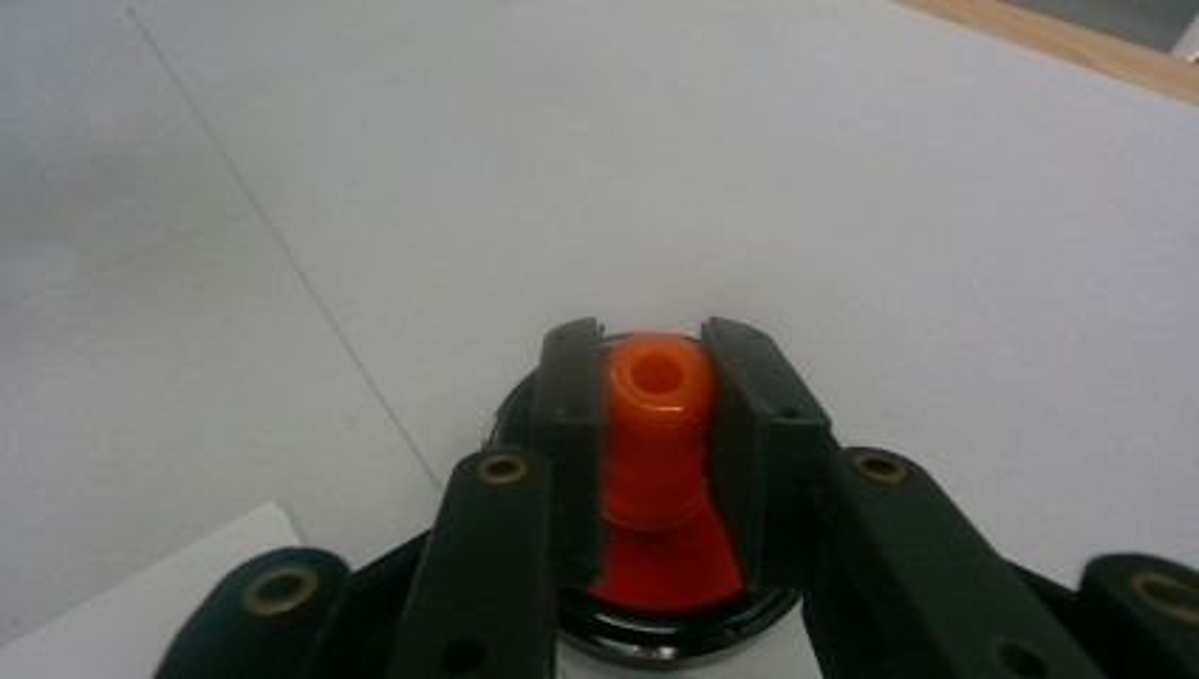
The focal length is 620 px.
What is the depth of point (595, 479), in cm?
7.7
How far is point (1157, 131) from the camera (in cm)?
21.6
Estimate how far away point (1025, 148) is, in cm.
21.0
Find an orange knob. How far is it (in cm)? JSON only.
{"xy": [654, 366], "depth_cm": 9.8}
